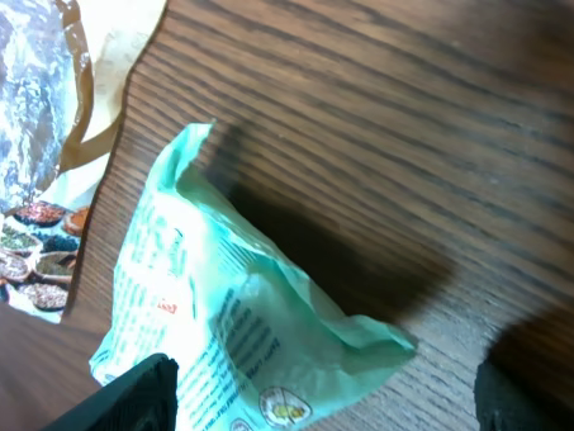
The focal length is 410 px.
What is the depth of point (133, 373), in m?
0.081
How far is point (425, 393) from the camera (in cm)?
10.6
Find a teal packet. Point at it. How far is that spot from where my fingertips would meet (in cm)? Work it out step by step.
Where the fingertips would meet: pixel (335, 377), depth: about 9.5 cm
Teal packet: pixel (219, 304), depth: about 9.4 cm
Ahead = object depth - fingertip depth = 9.4 - 9.5 = -0.1 cm
Right of the fingertips: about -2.7 cm
Down from the fingertips: about -1.7 cm
Distance = sqrt(ahead^2 + right^2 + down^2) = sqrt((-0.1)^2 + (-2.7)^2 + (-1.7)^2) = 3.2 cm
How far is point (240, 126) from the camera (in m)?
0.115
